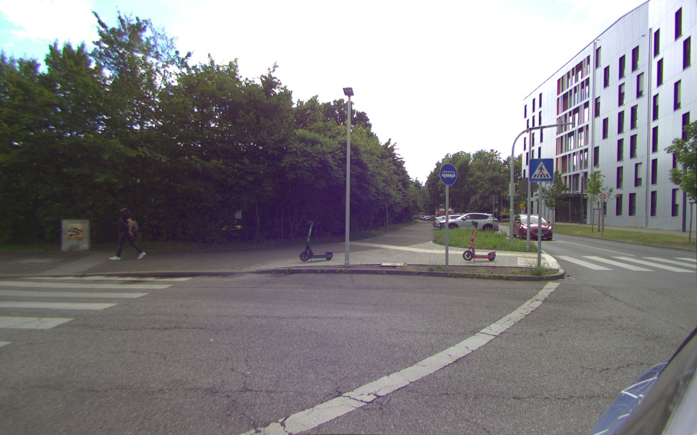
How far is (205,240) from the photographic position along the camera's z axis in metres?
16.6

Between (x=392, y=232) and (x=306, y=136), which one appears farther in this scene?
(x=392, y=232)

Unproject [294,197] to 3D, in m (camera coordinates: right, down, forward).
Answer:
(-2.40, -0.74, 17.58)

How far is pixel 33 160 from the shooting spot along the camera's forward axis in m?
13.2

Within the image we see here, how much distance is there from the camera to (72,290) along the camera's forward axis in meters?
7.54

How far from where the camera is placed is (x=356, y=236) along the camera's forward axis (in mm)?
19553

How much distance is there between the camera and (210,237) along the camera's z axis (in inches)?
640

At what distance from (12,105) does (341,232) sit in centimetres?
1490

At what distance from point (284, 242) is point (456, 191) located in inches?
1353

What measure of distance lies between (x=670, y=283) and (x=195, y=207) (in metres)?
15.9

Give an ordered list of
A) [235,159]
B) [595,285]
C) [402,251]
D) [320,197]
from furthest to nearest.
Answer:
1. [320,197]
2. [235,159]
3. [402,251]
4. [595,285]

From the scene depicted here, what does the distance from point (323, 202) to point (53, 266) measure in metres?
12.0

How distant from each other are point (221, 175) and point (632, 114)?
41.4 meters

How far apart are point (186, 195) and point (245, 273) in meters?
7.36

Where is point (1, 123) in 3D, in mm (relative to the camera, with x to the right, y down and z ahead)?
(-11898, -3000, 12536)

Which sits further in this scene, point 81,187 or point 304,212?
point 304,212

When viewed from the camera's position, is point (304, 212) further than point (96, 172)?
Yes

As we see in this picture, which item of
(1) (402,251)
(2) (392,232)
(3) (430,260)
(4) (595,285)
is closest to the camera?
(4) (595,285)

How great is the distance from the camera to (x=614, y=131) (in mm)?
39231

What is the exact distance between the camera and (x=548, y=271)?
9.06 meters

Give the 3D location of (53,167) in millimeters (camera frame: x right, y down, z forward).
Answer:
(-10703, -1620, 13289)

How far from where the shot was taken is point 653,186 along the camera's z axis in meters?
33.2

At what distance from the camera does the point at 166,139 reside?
1594 cm
